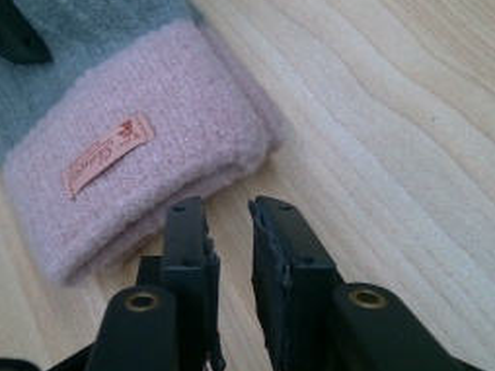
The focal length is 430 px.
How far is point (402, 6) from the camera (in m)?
0.162
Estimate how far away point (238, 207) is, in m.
0.149
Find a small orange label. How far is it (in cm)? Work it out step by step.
Location: (108, 153)
Opposite edges: (66, 182), (147, 121)
Span in pixels = √((147 − 66)² + (182 − 121)²) = 101 px
Actual span ≈ 3.3 cm
Distance from the camera = focal length × actual span ÷ span in pixels = 430 × 3.3 ÷ 101 = 14.0 cm
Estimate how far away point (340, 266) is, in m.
0.137
